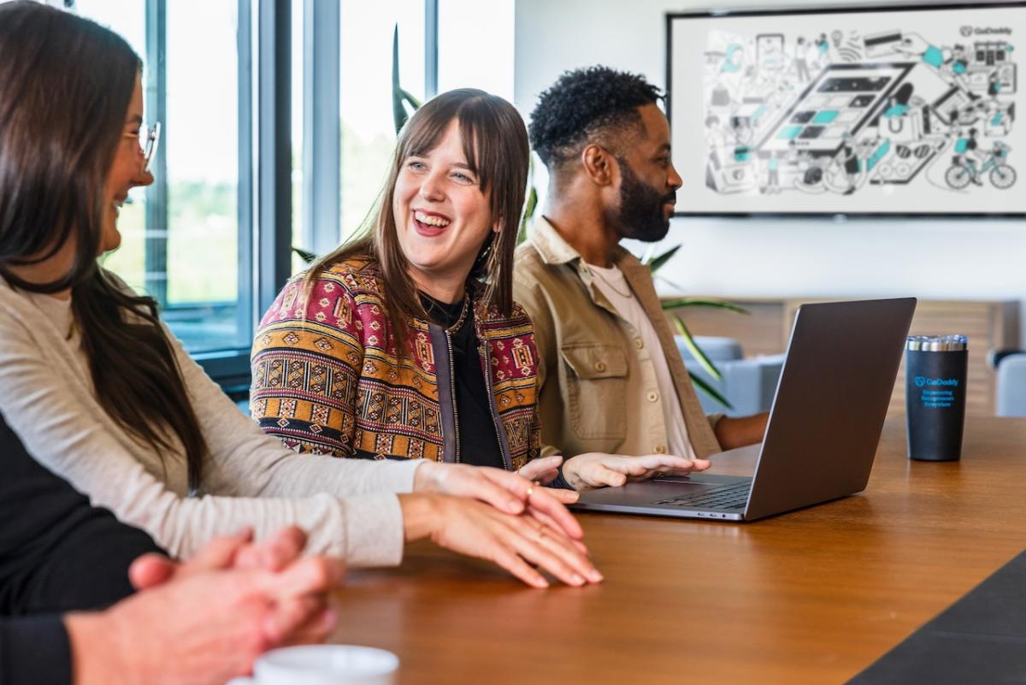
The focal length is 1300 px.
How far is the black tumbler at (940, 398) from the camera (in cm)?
198.8
